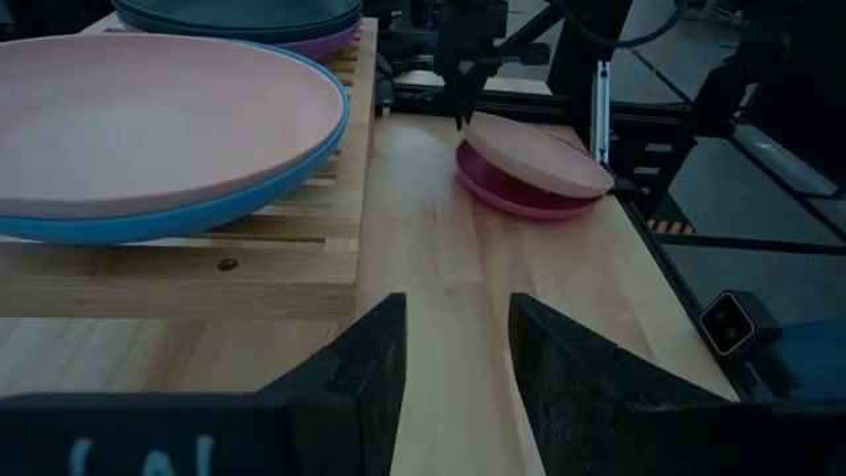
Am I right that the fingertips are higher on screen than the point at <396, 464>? yes
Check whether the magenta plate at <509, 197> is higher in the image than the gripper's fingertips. yes
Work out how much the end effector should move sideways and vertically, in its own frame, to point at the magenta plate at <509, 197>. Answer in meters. right by 0.087 meters, down by 0.068 meters
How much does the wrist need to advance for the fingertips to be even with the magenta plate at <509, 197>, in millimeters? 403 millimeters
